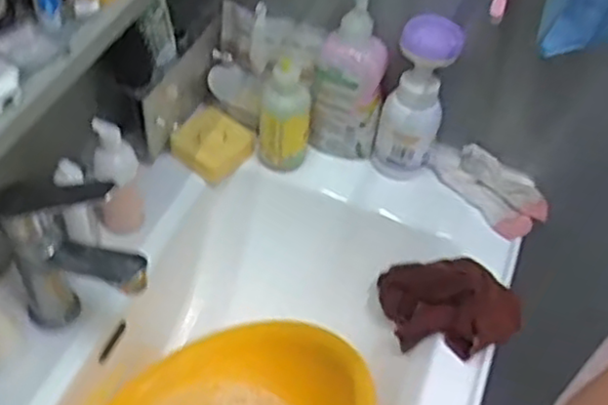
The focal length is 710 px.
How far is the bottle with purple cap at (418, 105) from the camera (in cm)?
82.1
